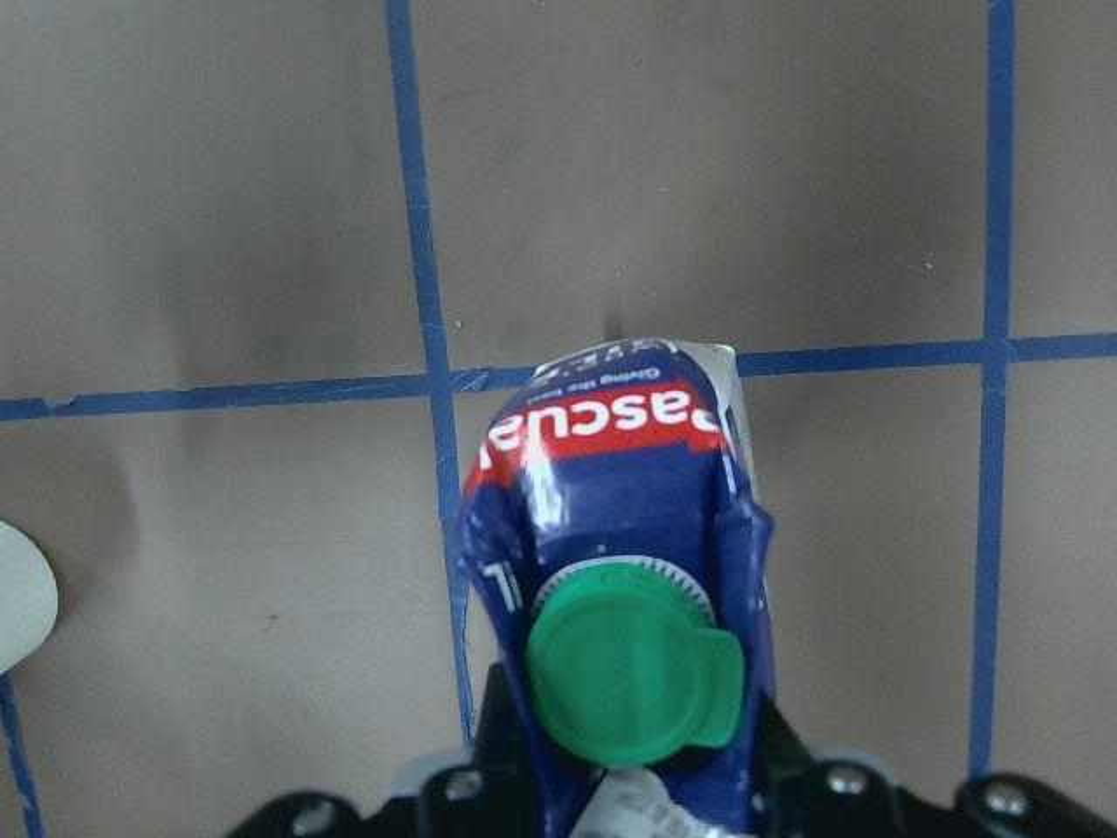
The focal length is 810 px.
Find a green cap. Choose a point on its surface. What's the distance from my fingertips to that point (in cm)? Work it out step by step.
Where the fingertips would meet: at (621, 711), depth: about 16.0 cm
Green cap: at (634, 676), depth: about 12.5 cm
Forward = object depth - fingertip depth = 12.5 - 16.0 = -3.5 cm
Right of the fingertips: about -0.1 cm
Down from the fingertips: about -1.8 cm
Total distance = sqrt(forward^2 + right^2 + down^2) = sqrt((-3.5)^2 + (-0.1)^2 + (-1.8)^2) = 3.9 cm
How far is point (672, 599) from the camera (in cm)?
12.5
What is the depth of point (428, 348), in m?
0.361
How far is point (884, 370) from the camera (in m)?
0.345
